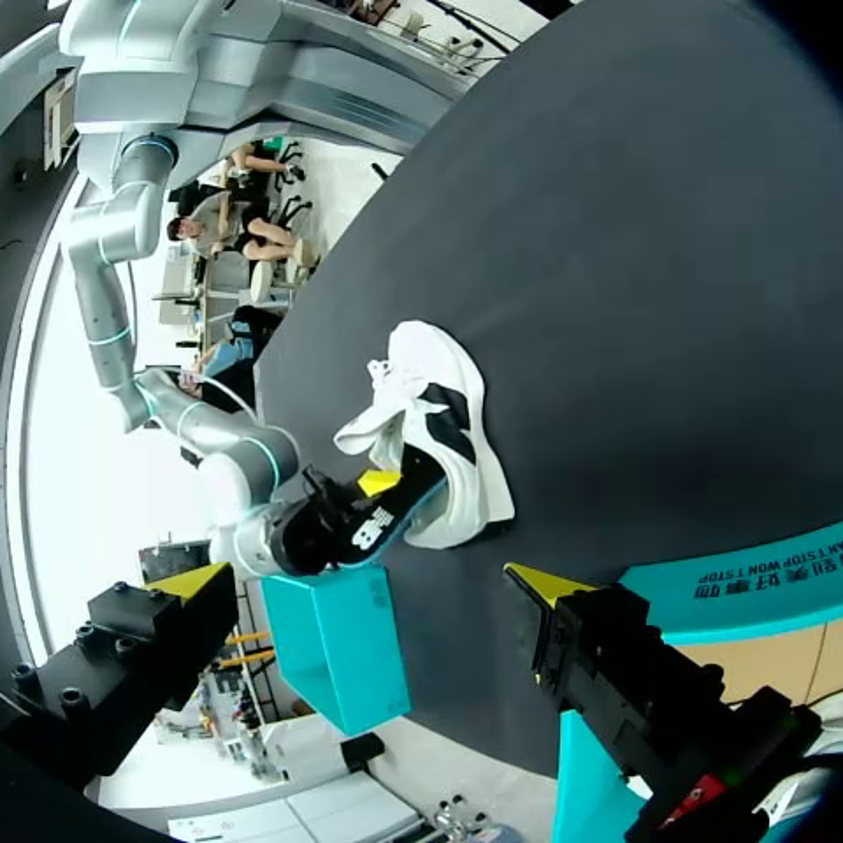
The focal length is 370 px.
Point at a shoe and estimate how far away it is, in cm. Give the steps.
Location: (429, 390)
Endpoints: (375, 362), (491, 521)
Span in the image = √((491 − 375)² + (521 − 362)²) = 197 px
Physical span ≈ 23.5 cm
Distance from the camera = focal length × physical span / span in the image = 370 × 23.5 / 197 = 44.1 cm
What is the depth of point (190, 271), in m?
3.331
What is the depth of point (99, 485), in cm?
252.6
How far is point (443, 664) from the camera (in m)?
0.487
